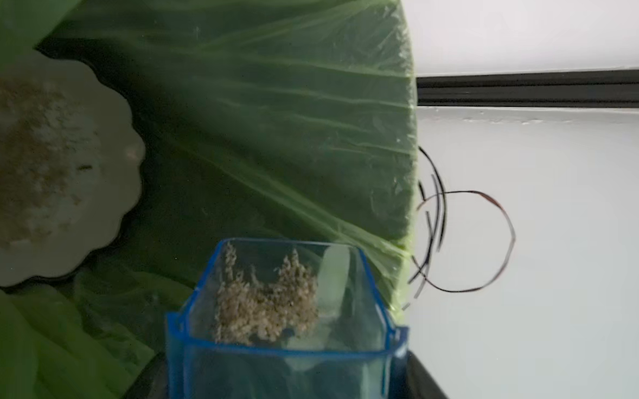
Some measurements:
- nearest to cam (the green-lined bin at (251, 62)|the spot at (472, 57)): The green-lined bin at (251, 62).
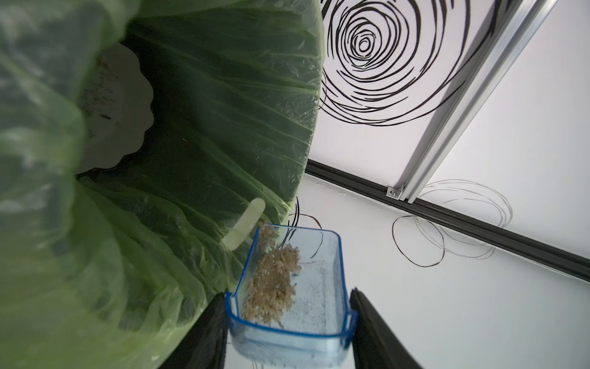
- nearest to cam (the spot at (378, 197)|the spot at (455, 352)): The spot at (455, 352).
